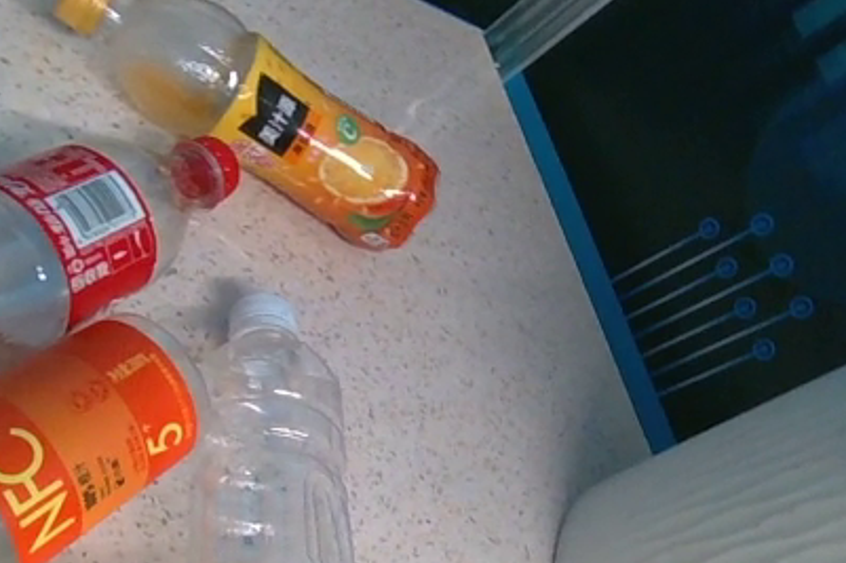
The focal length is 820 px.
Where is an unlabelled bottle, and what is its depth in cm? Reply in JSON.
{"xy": [277, 494], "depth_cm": 28.9}
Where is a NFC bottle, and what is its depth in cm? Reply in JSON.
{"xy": [17, 469], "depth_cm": 23.2}
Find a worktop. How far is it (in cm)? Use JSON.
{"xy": [471, 389], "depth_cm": 50.6}
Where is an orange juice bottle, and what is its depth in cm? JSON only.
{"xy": [285, 131], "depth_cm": 40.1}
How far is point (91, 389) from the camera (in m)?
0.257
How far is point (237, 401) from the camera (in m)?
0.313
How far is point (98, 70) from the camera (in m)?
0.397
